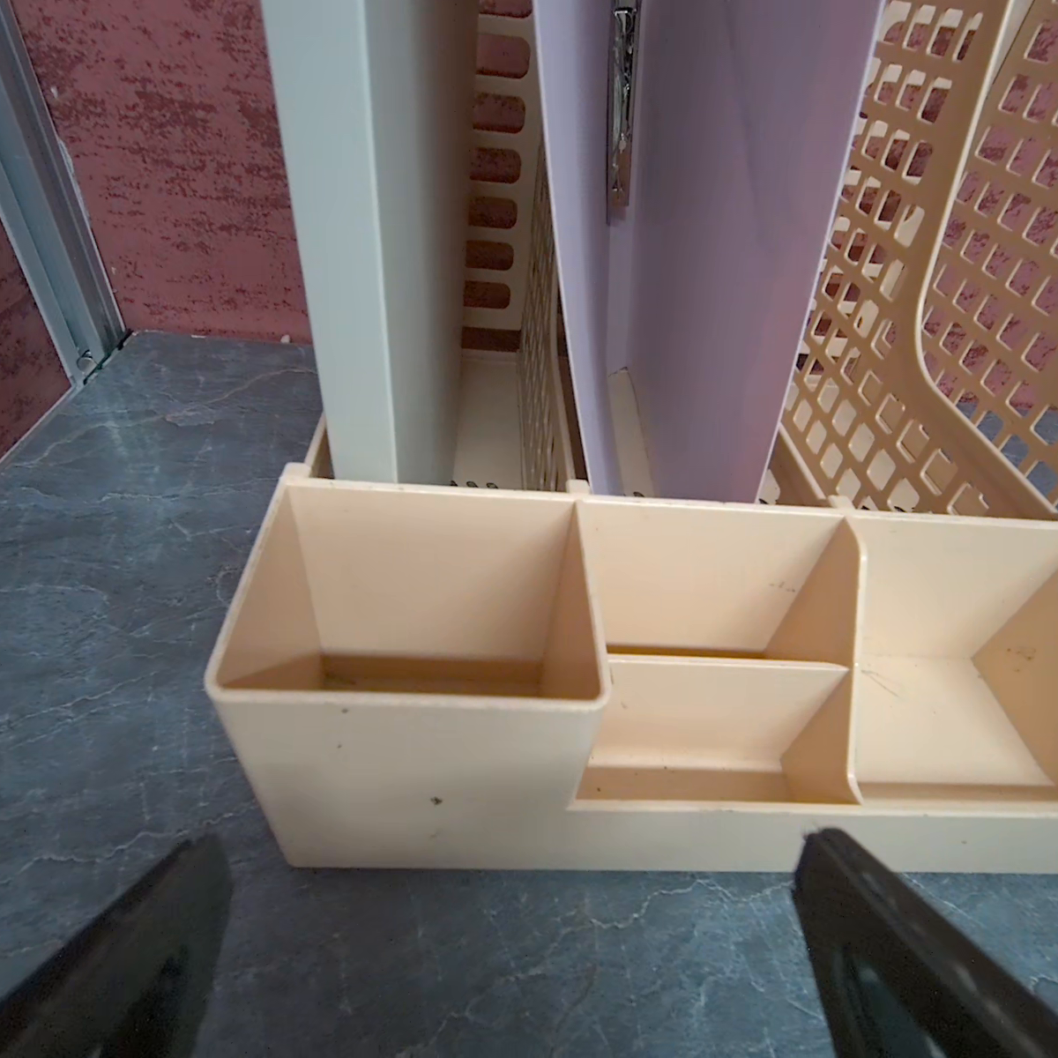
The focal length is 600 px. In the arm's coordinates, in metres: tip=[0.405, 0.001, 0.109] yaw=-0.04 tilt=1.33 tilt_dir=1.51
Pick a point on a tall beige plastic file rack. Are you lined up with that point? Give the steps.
Tall beige plastic file rack: pixel (433, 778)
Where the gripper would land if lowered straight down: (479, 1022)
Gap right in the picture ≈ -0.015 m
Gap up in the picture ≈ 0.031 m
Picture right, in the arm's axes = (cos(yaw), sin(yaw)) = (cos(-0.04), sin(-0.04)) = (0.999, -0.040)
Picture up, in the arm's axes = (-sin(yaw), cos(yaw)) = (0.040, 0.999)
Move = gap right × picture right + gap up × picture up = -0.015 × (0.999, -0.040) + 0.031 × (0.040, 0.999) = (-0.014, 0.032) m
Goal = tip + move = (0.405, 0.001) + (-0.014, 0.032) = (0.391, 0.033) m
Length of the move = √((-0.014)² + 0.032²) = 0.035 m
Lined up (within 0.02 m)? 0.035 ≥ 0.02, so no
